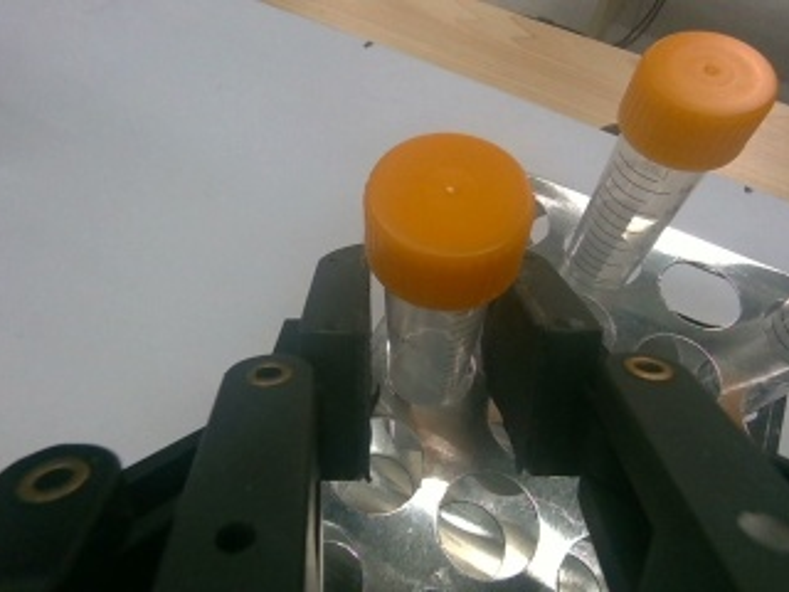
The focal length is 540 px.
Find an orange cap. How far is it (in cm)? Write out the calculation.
Location: (449, 201)
Endpoints: (448, 134), (448, 309)
Size in the image = 309 − 134 = 175 px
Real size ≈ 1.9 cm
Distance = focal length × real size / size in the image = 540 × 1.9 / 175 = 5.9 cm
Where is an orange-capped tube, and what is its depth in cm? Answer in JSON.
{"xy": [703, 85], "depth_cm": 8.1}
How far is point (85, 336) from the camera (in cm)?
19.8
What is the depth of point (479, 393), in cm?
9.9
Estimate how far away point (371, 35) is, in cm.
33.2
